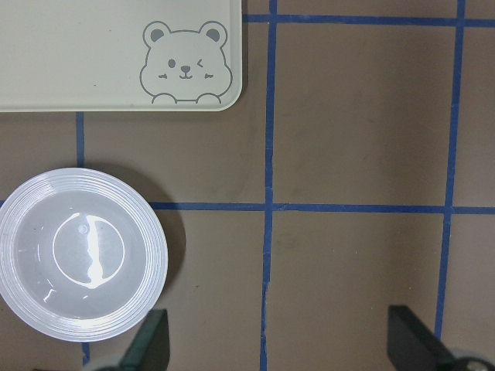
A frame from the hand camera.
how far should the hand go to the side and up or down to be in front of the tray at (76,54) -> Left 230mm, up 189mm.
How far is the plate at (85,256) in front of your fingers, counting only the gripper's forward direction? -> Approximately 311mm.
From the jaws, how far left or right is the plate at (85,256)? -> Left 230mm.
Along the approach vector, what's the offset from the TCP to the tray at (76,54)? -> Approximately 312mm.
